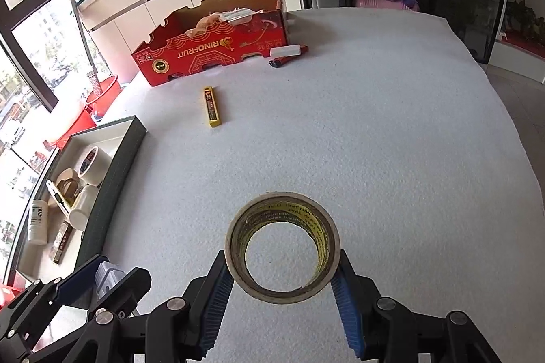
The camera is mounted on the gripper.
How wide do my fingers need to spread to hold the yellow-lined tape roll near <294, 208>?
45 millimeters
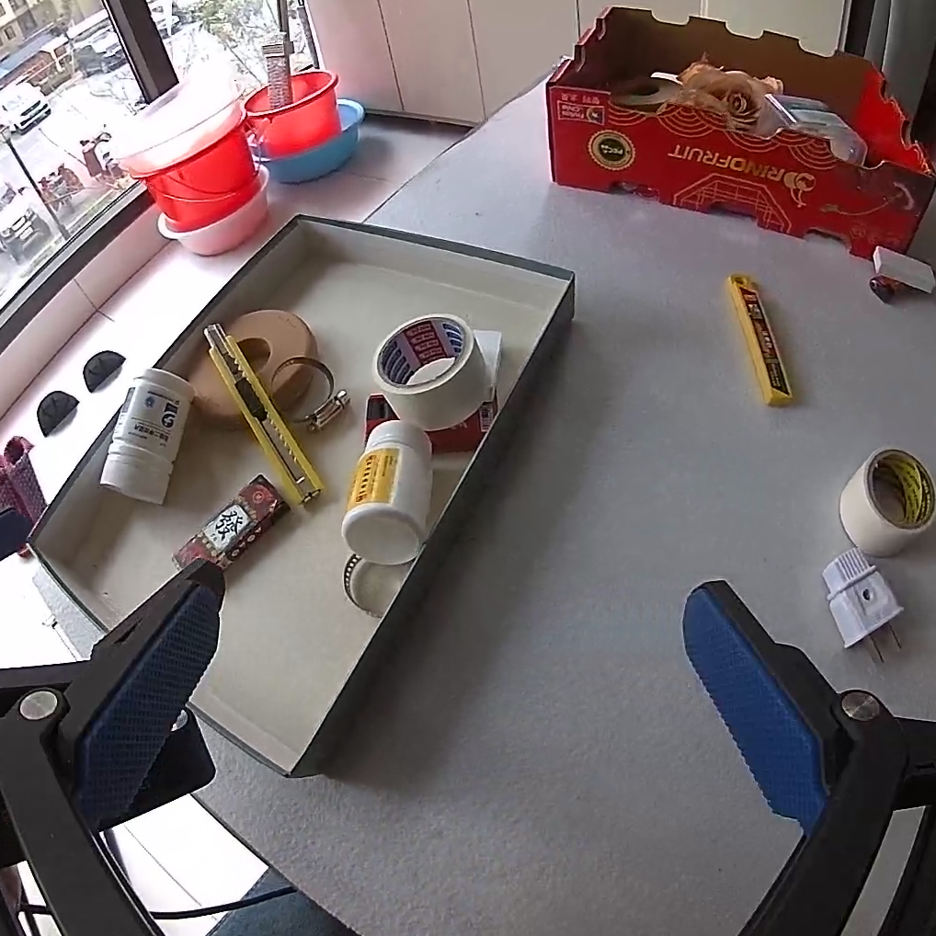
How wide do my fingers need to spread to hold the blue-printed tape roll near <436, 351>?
49 millimeters
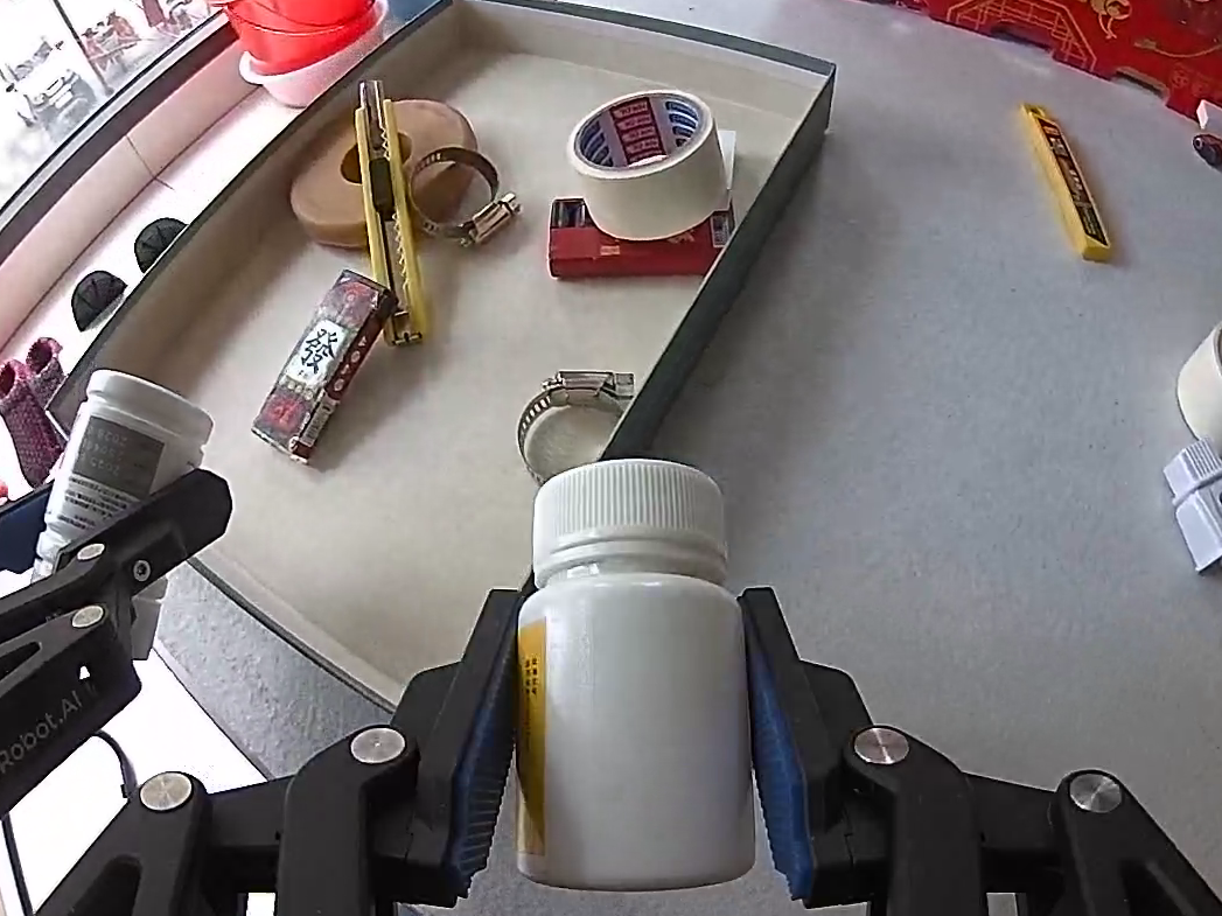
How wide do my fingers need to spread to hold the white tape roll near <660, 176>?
48 millimeters
